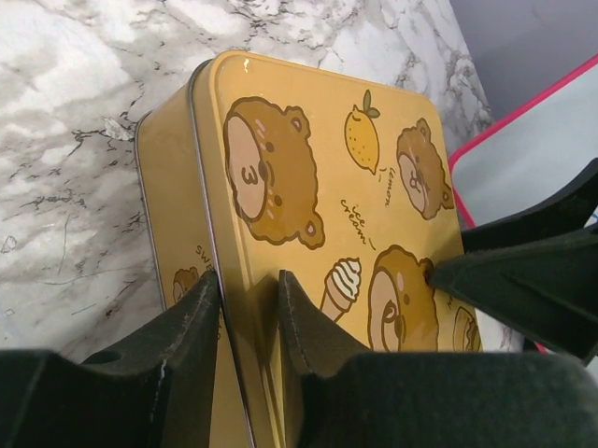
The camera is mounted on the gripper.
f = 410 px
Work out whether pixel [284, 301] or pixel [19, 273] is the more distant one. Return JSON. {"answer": "pixel [19, 273]"}
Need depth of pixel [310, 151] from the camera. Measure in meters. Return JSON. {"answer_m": 0.176}
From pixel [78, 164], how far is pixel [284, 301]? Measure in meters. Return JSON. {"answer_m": 0.110}
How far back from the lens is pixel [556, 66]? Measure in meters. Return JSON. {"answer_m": 0.545}
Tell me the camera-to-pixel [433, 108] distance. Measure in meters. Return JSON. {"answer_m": 0.269}
